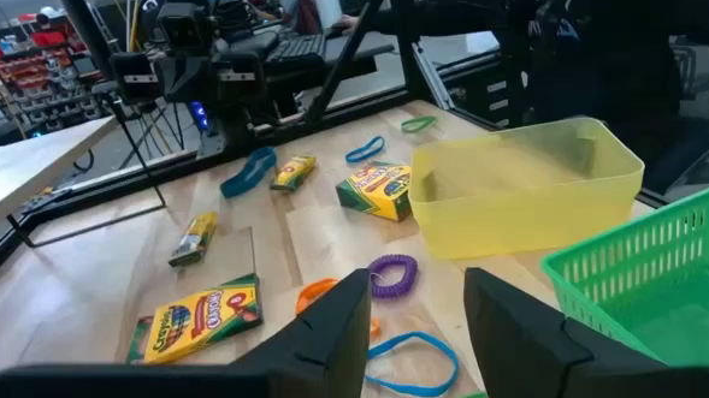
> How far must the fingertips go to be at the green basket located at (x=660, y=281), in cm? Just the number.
25.5
